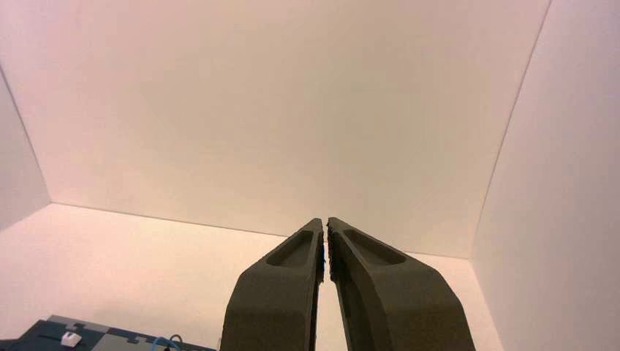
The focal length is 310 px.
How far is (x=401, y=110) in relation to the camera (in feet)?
1.935

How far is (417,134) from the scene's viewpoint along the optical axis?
60.4 centimetres

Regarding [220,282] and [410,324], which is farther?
[220,282]

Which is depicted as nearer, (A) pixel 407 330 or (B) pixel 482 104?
(A) pixel 407 330

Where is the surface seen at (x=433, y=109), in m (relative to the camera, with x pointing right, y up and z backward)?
(0.241, 0.128, -0.581)

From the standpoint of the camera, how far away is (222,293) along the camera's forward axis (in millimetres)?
608

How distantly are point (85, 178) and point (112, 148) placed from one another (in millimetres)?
144

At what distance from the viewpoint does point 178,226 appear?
795 mm

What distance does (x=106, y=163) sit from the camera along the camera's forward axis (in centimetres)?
77.1

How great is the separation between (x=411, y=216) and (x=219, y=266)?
0.431m

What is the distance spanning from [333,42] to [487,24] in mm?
258

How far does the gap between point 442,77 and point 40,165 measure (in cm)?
99.6

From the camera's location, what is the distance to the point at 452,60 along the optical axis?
54.4 centimetres

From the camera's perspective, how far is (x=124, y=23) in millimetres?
614

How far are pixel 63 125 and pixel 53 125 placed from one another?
0.099 feet

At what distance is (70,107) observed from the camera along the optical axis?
2.368 ft

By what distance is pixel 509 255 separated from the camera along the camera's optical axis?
0.555 metres

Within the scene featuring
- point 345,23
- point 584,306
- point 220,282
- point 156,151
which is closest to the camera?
point 584,306

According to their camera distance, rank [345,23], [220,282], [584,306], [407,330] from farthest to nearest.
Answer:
1. [220,282]
2. [345,23]
3. [584,306]
4. [407,330]

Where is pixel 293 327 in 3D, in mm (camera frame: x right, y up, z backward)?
(-3, -33, -69)

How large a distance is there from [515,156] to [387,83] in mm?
265

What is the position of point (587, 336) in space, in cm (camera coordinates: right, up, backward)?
(35.5, -20.1, -38.9)

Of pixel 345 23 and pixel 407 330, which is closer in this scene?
pixel 407 330
